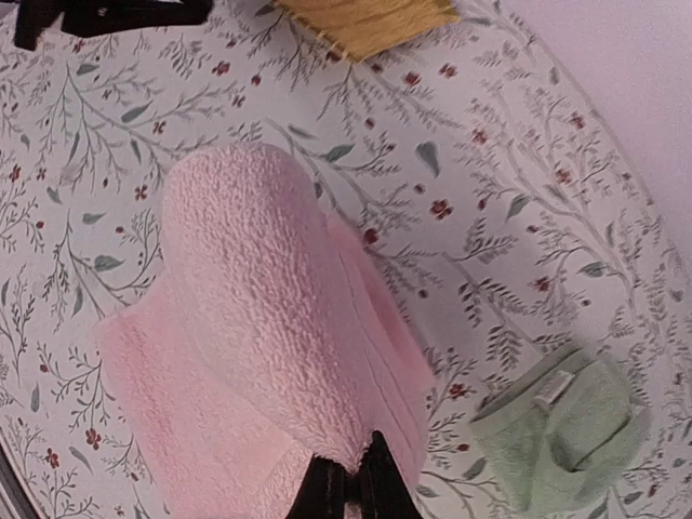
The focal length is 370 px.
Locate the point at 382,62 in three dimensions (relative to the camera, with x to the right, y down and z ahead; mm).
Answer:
(32, -180, 308)

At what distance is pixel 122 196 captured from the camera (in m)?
0.272

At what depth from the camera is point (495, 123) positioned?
0.994ft

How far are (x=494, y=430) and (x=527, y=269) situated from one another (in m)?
0.132

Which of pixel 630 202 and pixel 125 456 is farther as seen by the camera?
pixel 630 202

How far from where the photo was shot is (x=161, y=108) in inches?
11.36

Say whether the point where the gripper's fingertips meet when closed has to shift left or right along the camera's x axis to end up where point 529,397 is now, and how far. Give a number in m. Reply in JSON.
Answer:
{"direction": "right", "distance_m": 0.135}

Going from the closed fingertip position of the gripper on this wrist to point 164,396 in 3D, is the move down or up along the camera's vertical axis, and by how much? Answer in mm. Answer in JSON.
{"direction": "down", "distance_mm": 48}

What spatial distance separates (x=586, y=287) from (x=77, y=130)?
0.503 m

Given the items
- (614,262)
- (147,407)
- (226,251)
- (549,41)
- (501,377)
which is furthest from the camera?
(549,41)

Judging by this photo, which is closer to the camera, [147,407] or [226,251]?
[226,251]

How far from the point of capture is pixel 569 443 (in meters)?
0.212

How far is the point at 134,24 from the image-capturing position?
0.146 meters

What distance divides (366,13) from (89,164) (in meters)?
0.297

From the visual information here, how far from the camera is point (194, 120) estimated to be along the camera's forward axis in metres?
0.288

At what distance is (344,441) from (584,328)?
286 mm

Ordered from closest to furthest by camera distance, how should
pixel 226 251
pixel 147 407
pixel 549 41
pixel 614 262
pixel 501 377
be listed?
1. pixel 226 251
2. pixel 147 407
3. pixel 501 377
4. pixel 614 262
5. pixel 549 41

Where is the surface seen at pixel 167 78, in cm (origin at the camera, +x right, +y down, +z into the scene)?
(-17.3, -17.1, 29.5)

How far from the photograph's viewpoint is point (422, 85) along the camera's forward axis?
30.5 cm

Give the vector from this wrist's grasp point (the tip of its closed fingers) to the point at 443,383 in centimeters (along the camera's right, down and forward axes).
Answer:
(7.1, 4.3, 16.7)

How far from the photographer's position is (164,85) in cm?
29.3

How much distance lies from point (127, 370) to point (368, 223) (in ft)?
0.733

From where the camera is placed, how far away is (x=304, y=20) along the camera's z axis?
10.81 inches

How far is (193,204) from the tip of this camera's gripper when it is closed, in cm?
9.4

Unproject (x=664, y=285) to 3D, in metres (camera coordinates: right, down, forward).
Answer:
(0.332, 0.030, 0.287)

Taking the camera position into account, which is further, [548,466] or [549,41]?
[549,41]

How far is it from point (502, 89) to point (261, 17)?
250 mm
